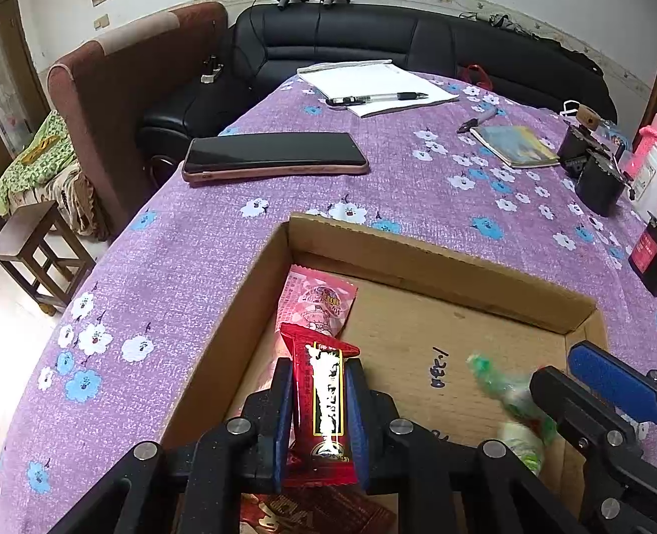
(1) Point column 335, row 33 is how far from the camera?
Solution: roughly 1009 millimetres
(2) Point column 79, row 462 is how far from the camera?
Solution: roughly 102 millimetres
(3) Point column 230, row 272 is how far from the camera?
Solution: roughly 188 millimetres
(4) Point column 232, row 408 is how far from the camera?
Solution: roughly 138 millimetres
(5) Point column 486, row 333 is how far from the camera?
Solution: roughly 163 millimetres
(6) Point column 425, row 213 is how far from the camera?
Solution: roughly 227 millimetres
